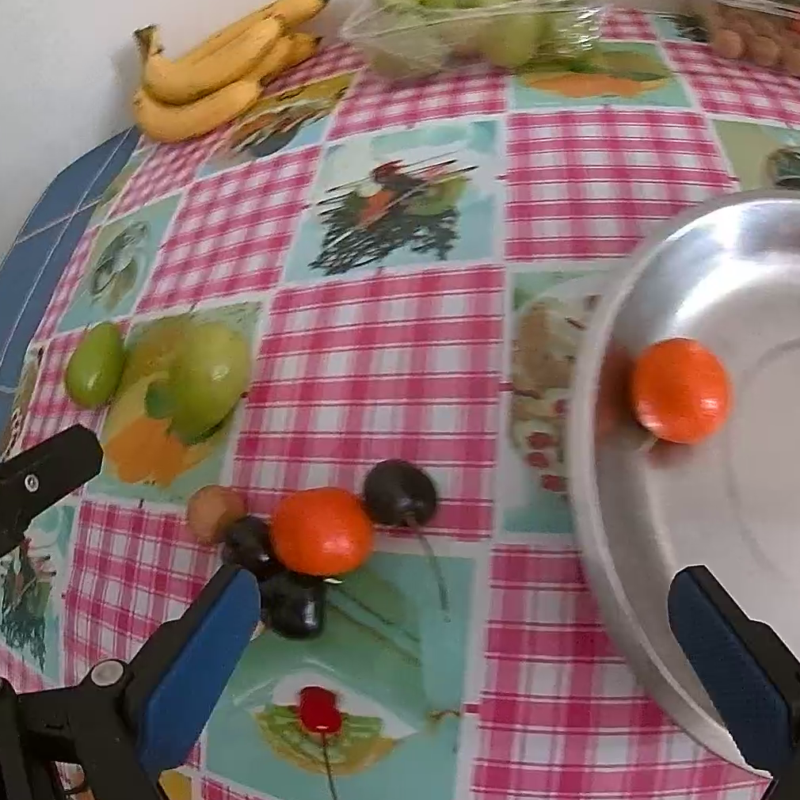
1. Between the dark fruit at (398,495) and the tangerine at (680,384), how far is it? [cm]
Around 10.4 centimeters.
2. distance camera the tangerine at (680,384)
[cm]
Around 15.0 centimeters.
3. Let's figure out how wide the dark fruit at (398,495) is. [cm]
Around 2.6 centimeters.
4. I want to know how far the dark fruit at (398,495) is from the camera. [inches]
Around 6.6 inches.
